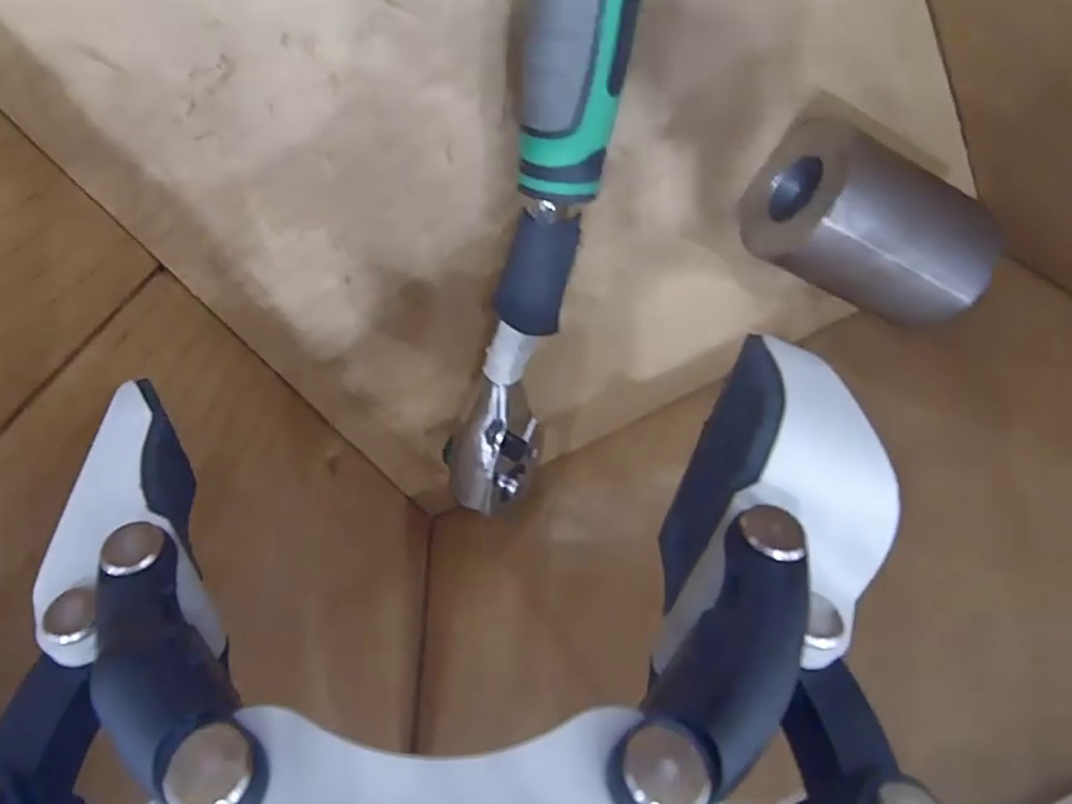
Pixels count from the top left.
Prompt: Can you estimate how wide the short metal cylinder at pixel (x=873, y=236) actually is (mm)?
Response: About 38 mm.

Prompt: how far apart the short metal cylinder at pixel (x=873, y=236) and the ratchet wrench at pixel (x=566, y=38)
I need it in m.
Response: About 0.091 m.

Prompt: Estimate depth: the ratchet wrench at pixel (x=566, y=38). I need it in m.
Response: About 0.136 m.

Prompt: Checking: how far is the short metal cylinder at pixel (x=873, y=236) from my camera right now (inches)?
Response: About 5.8 in.

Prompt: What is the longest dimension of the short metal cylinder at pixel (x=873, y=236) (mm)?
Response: About 65 mm.

